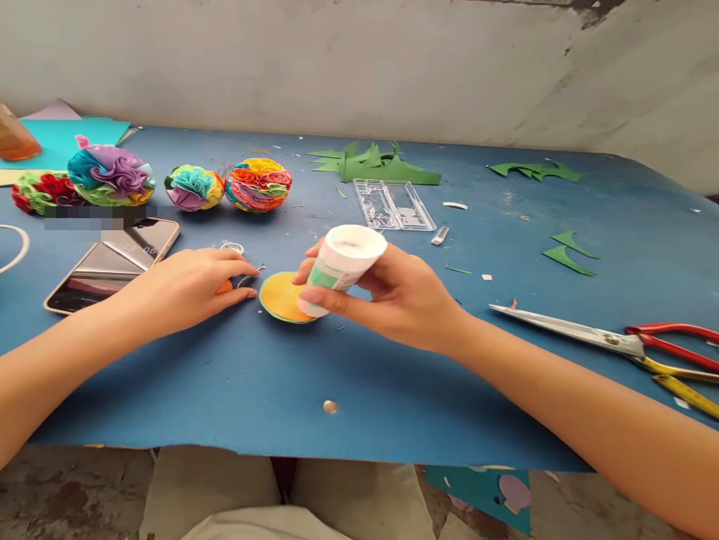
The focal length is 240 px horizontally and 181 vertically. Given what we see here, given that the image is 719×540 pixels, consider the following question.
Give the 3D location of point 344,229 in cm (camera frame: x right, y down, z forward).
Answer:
(-0.7, -2.8, 13.3)

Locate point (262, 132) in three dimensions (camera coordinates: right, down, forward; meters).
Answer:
(-0.174, -0.352, 0.423)

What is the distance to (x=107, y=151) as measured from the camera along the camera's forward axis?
6.51 inches

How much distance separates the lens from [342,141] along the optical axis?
47.4 cm

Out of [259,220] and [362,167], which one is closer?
[259,220]

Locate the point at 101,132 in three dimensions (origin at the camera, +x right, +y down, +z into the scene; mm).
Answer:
(-419, -320, 272)

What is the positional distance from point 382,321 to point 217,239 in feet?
0.700

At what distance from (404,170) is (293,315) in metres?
0.355

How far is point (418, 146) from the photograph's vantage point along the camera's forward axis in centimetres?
54.8

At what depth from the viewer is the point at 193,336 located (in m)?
0.175

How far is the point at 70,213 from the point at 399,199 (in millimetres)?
449

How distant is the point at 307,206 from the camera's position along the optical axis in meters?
0.327

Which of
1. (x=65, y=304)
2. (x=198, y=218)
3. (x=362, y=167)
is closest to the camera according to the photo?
(x=65, y=304)

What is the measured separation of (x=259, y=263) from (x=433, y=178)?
339mm

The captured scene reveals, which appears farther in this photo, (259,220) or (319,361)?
(259,220)

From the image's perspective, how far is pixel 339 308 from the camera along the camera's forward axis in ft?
0.498

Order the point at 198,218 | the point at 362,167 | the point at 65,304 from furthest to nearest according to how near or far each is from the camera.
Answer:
the point at 362,167 > the point at 198,218 > the point at 65,304

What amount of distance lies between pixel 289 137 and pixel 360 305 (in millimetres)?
472

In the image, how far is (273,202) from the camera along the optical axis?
0.881 feet

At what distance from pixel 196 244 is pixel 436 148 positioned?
0.528 m

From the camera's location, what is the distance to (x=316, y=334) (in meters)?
0.226

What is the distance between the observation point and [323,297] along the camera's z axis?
15.1 cm
